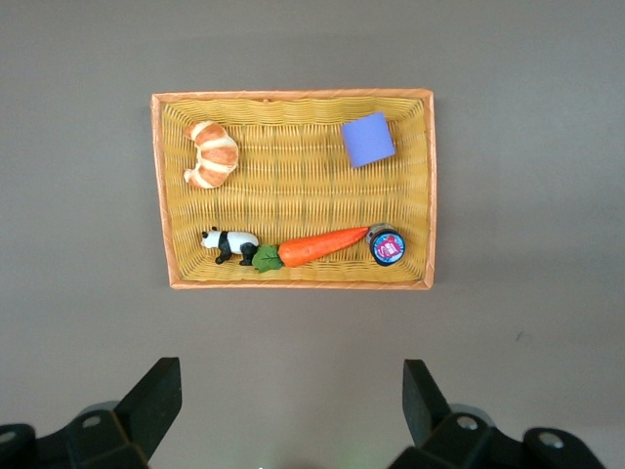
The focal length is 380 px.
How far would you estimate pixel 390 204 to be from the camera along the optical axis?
1.949 feet

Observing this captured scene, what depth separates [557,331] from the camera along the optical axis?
2.046 feet

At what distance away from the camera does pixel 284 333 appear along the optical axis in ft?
2.096

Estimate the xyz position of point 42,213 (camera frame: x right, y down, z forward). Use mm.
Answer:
(-453, -42, 621)

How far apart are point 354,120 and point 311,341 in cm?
36.1

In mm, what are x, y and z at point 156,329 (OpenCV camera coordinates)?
(-272, 156, 645)

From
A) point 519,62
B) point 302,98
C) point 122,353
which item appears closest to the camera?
point 302,98

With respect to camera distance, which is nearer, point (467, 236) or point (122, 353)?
point (467, 236)

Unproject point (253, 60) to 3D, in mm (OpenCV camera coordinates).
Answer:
(-95, -273, 575)

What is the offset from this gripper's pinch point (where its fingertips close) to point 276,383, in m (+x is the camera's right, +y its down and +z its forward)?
(-0.057, 0.188, 0.488)

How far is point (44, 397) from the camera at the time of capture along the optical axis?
2.199 ft

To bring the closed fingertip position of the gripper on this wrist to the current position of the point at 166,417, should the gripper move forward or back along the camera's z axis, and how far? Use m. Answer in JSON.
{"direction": "back", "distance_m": 0.026}

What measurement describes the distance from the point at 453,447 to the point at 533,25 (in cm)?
65.5

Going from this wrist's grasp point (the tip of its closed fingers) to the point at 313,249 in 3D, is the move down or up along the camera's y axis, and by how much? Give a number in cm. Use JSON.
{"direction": "up", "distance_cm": 4.5}

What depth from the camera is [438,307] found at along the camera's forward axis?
2.047 feet

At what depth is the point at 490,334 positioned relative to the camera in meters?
0.628

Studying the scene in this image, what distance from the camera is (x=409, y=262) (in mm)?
573

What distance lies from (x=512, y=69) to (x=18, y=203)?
2.670ft

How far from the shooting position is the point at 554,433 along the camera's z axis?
3.82 inches

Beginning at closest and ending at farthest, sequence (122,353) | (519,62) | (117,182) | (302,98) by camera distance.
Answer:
(302,98) < (519,62) < (117,182) < (122,353)

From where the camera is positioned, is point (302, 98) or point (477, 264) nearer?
point (302, 98)

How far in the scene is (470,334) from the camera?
2.063 ft

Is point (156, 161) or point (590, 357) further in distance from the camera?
point (590, 357)

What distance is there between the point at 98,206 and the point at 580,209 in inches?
30.55

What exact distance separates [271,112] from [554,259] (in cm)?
50.2

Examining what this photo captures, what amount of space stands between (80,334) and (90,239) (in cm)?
17.0

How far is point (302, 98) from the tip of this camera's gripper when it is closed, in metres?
0.445
